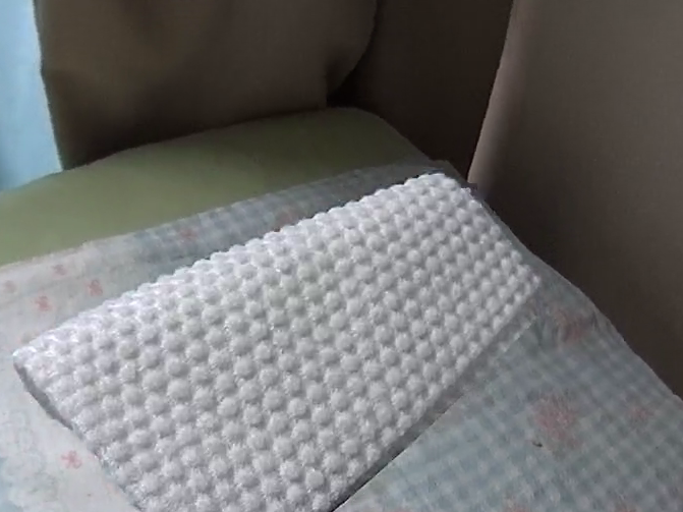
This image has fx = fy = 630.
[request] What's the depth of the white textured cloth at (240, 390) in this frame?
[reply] Approximately 3.9 inches.
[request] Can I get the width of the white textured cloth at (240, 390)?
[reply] Somewhere near 1.9 inches.
